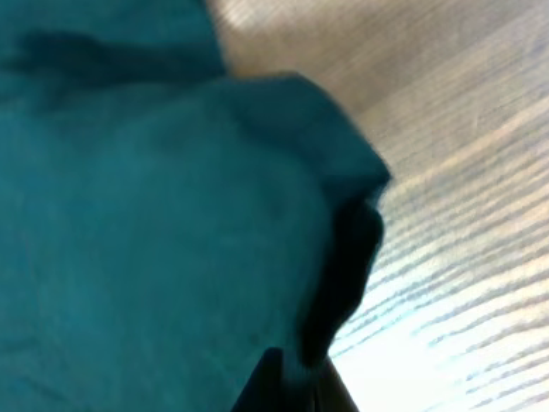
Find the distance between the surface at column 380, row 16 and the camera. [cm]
The surface at column 380, row 16 sits about 15.7 cm away.
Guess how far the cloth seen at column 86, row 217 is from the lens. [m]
That's 0.220 m.
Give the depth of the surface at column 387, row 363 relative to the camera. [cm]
Roughly 19.5 cm from the viewpoint.
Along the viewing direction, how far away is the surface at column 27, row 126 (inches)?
Somewhere near 8.5 in.
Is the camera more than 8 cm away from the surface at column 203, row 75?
yep
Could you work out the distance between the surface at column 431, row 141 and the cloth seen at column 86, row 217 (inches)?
They're about 6.2 in apart.
